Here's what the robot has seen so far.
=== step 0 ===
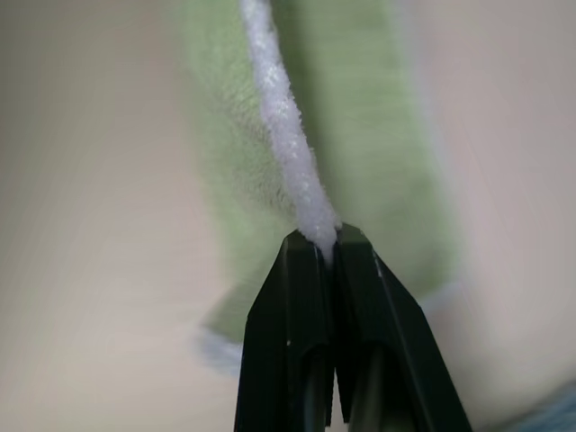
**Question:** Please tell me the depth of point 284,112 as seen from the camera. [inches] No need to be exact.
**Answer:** 4 inches.

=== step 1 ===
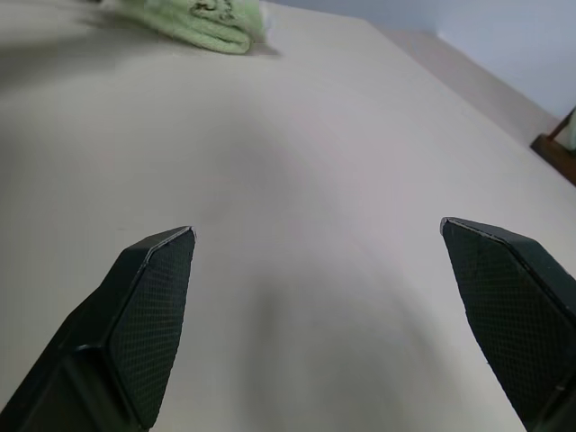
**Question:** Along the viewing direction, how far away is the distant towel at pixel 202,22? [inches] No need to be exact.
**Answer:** 15 inches.

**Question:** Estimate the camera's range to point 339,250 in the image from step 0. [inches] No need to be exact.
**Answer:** 3 inches.

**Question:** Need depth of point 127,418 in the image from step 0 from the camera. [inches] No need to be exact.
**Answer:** 5 inches.

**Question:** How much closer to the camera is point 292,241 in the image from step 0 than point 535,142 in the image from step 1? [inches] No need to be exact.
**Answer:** 14 inches.

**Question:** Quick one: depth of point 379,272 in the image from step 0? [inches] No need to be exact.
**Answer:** 3 inches.

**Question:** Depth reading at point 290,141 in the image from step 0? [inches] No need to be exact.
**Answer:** 3 inches.

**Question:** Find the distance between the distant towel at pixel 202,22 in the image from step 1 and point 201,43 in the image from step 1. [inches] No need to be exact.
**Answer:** 1 inch.

